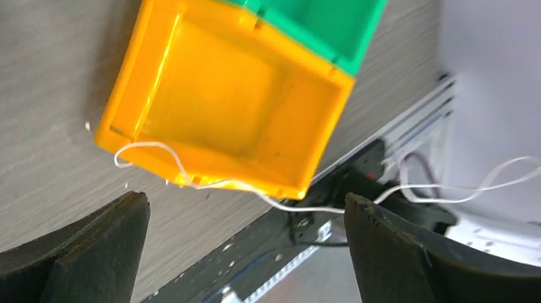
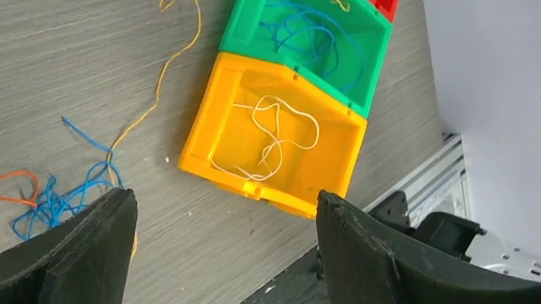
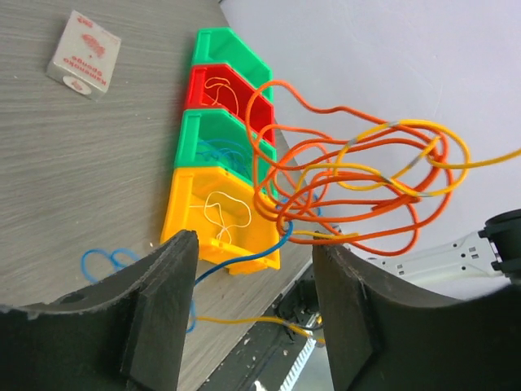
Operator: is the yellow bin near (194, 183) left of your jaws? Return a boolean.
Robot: True
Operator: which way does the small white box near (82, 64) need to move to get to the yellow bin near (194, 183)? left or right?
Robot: Right.
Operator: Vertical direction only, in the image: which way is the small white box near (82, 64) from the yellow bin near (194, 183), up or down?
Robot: Up.
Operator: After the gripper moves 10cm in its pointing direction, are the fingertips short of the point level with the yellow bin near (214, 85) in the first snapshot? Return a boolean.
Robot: True
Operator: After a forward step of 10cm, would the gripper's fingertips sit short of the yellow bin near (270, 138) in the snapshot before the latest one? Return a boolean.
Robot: True
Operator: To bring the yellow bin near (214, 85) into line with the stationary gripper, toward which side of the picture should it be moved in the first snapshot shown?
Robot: Right.
